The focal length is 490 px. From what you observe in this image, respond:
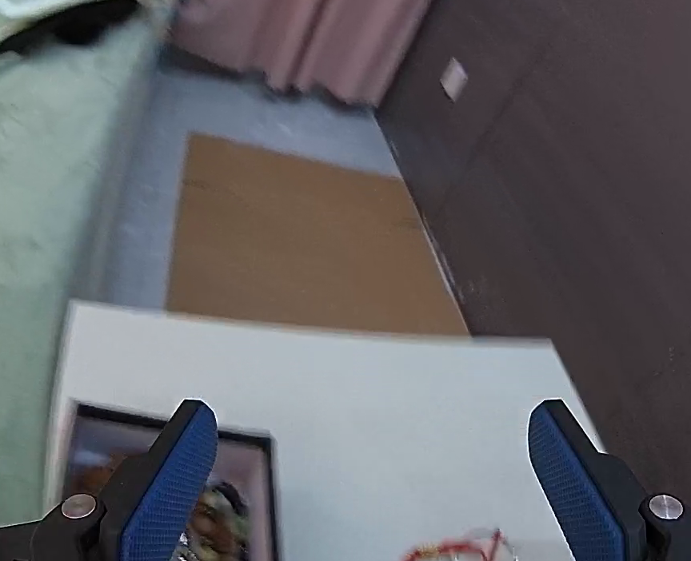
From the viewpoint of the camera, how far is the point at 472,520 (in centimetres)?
30.9

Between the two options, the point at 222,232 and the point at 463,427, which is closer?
the point at 463,427

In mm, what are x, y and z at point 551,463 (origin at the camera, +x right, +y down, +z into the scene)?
(44, 40, 95)

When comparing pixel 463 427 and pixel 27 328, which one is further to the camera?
pixel 463 427

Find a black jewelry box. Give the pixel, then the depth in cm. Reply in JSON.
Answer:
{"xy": [276, 550], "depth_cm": 20.2}

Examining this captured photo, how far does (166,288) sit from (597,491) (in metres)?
0.93

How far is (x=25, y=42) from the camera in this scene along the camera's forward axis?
0.48m

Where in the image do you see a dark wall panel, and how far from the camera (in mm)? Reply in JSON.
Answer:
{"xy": [686, 158], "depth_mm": 660}

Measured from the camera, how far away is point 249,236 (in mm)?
1109

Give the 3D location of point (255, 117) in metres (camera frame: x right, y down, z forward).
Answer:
(-0.290, -0.519, 1.497)

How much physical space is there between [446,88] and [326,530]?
1.36m

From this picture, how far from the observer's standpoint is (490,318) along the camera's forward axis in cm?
109.4

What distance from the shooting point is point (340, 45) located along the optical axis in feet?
5.03

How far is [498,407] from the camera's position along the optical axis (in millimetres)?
393

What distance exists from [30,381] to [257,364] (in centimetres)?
15.9

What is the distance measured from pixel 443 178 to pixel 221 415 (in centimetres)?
116.2

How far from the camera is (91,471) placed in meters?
0.21

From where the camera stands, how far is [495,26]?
1175 millimetres

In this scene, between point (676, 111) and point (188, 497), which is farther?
point (676, 111)
